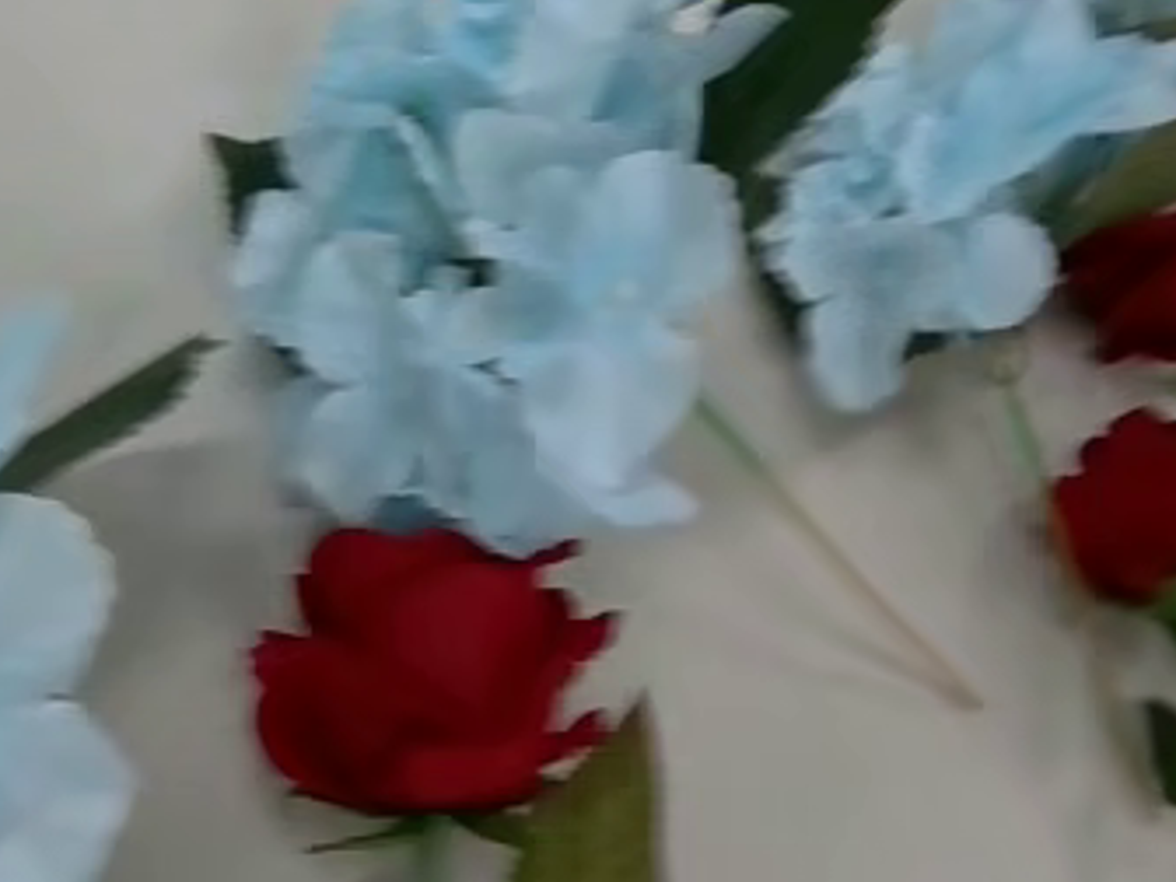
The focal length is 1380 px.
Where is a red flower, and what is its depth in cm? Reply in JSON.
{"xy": [428, 673], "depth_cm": 28.3}
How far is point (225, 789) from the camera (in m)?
0.32
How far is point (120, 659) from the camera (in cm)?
31.5
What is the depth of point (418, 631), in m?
0.28
